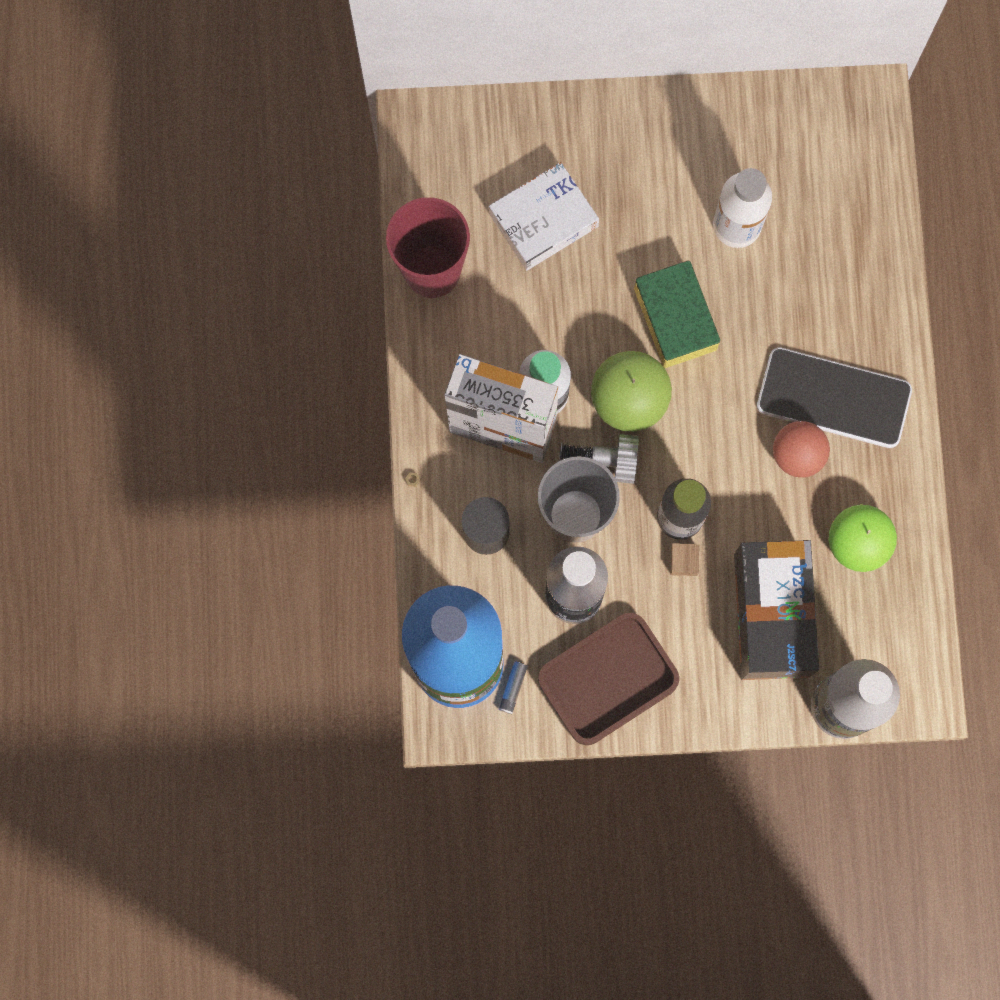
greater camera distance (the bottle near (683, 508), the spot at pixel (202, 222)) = the spot at pixel (202, 222)
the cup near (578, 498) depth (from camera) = 211cm
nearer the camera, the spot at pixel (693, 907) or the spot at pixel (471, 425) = the spot at pixel (471, 425)
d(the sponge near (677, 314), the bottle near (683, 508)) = 23cm
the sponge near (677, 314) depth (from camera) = 211cm
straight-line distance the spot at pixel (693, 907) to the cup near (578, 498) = 75cm
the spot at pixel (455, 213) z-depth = 206cm
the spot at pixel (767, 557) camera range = 203cm
